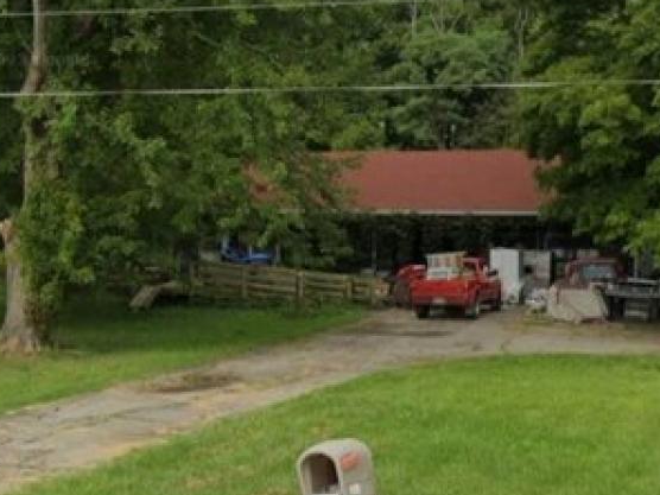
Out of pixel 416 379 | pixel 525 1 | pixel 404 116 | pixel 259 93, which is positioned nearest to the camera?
pixel 416 379

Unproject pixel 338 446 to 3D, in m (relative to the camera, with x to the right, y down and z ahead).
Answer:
(0.04, 0.90, 6.06)

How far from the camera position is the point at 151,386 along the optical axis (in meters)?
23.1

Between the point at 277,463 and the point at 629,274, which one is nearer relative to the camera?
the point at 277,463

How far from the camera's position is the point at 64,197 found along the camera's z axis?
27768 mm

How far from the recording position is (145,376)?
24.2m

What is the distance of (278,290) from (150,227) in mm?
9138

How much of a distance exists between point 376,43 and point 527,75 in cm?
2609

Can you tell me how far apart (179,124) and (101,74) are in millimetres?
2888

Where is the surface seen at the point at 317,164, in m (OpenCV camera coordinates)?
(-0.31, -2.17, 34.94)

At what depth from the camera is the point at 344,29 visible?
107ft

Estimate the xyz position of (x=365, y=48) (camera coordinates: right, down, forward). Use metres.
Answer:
(0.99, -5.60, 37.57)

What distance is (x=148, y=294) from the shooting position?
42206mm

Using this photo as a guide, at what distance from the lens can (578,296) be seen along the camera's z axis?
3591 cm

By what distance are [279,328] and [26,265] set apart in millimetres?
8448

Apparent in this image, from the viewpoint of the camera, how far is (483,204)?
45.7 m

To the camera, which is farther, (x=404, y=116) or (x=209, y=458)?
(x=404, y=116)

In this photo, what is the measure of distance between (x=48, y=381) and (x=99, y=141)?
7.16 meters

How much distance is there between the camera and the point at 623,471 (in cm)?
1464

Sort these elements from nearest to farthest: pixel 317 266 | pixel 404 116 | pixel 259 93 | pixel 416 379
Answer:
pixel 416 379 < pixel 259 93 < pixel 317 266 < pixel 404 116

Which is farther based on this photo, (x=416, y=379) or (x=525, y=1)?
(x=525, y=1)

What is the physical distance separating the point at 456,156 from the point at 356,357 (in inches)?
934

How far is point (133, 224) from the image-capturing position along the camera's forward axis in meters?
29.4
